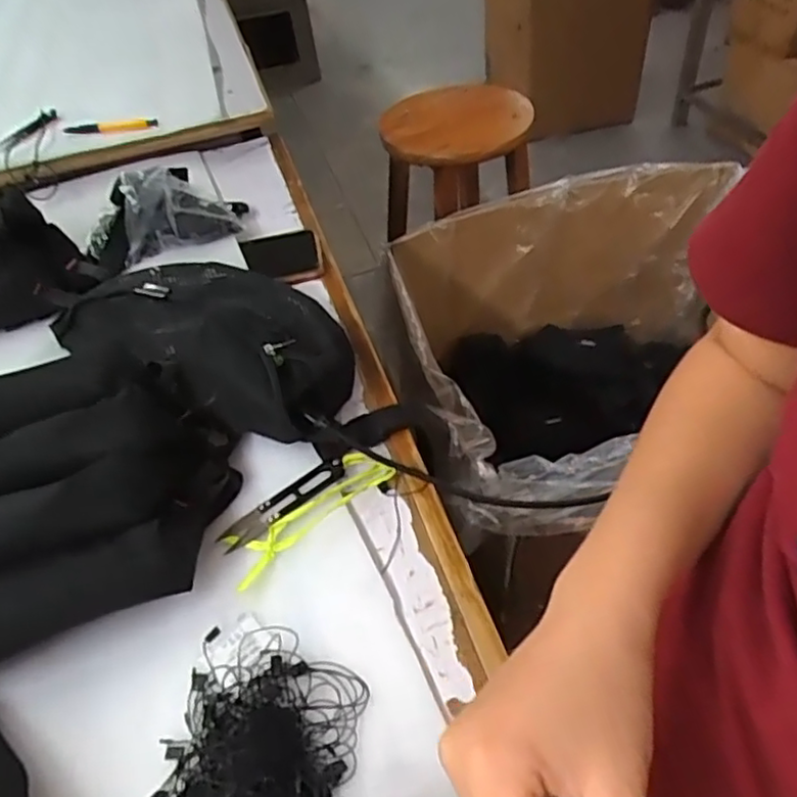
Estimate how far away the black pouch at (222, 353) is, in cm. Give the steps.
Opposite edges: (87, 292), (338, 412)
True span ≈ 24.0 cm
Span in pixels = √((338 − 87)² + (412 − 292)²) = 278 px
Focal length ≈ 660 px
Distance = focal length × true span ÷ span in pixels = 660 × 24.0 ÷ 278 = 57.0 cm
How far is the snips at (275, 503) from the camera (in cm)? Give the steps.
Opposite edges: (225, 552), (344, 467)
True span ≈ 10.6 cm
Span in pixels = √((344 − 225)² + (552 − 467)²) = 146 px
Distance = focal length × true span ÷ span in pixels = 660 × 10.6 ÷ 146 = 47.9 cm
